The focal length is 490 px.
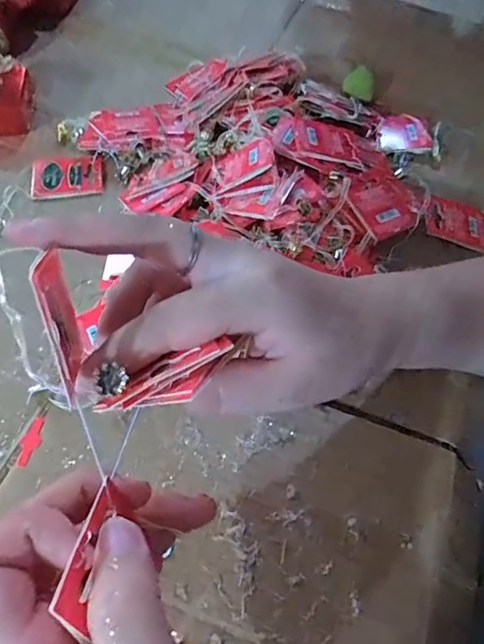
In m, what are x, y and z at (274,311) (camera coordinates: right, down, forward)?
(0.013, -0.004, 0.186)

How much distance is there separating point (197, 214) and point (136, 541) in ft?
0.881

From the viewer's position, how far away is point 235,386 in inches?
7.62

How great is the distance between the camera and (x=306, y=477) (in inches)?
11.86

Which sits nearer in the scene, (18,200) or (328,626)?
(328,626)

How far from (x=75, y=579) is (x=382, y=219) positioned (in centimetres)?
31.9

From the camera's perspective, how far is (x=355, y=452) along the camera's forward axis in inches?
12.34

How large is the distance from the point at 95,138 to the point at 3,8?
22.3 cm

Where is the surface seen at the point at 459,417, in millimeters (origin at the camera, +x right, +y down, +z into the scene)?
(200, 88, 447)

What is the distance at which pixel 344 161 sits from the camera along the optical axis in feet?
1.321

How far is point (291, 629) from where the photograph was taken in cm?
25.8

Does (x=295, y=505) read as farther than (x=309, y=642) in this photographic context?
Yes

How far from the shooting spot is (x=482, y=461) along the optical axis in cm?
42.8

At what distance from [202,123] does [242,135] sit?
0.157 ft

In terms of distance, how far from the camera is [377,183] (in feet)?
1.295

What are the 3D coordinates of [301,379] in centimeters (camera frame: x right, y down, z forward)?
(2.4, 2.3, 19.7)

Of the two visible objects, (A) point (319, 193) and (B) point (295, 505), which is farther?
(A) point (319, 193)

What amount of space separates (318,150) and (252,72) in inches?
4.60

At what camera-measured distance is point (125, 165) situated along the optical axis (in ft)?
1.409

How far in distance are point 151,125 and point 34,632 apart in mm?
397

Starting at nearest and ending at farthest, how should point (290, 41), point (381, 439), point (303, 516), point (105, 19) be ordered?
point (303, 516), point (381, 439), point (105, 19), point (290, 41)

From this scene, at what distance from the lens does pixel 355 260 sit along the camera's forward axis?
0.359m

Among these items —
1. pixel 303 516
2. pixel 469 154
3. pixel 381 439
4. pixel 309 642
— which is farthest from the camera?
pixel 469 154
